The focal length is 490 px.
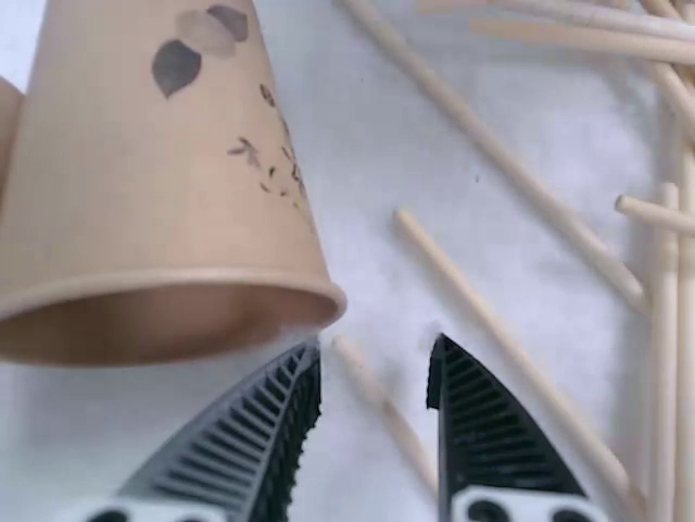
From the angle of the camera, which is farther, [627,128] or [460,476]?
[627,128]

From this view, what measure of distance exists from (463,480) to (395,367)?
6.4cm

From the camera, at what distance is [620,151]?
0.147 metres

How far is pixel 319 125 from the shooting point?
0.156 metres

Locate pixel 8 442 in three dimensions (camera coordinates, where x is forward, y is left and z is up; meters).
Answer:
(0.147, 0.102, -0.054)

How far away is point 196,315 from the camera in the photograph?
0.143 m

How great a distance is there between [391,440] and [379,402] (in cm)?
1.1

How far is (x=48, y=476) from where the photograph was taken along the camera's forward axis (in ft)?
0.473

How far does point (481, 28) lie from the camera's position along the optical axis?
15.8 cm

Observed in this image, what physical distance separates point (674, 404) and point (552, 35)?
4.48 inches

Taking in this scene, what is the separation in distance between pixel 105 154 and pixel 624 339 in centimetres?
13.7

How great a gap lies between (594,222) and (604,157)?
0.067 ft

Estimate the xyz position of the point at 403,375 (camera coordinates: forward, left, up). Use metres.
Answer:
(0.141, -0.016, -0.032)

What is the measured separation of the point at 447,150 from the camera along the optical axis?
0.497ft

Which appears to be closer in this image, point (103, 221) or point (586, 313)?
point (103, 221)

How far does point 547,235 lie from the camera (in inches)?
5.69

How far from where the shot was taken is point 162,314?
14.1cm

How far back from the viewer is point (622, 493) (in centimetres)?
13.0

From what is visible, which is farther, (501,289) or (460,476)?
(501,289)

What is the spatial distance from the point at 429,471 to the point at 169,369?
8.1 centimetres

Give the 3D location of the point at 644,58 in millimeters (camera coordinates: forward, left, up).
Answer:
(151, -91, 63)
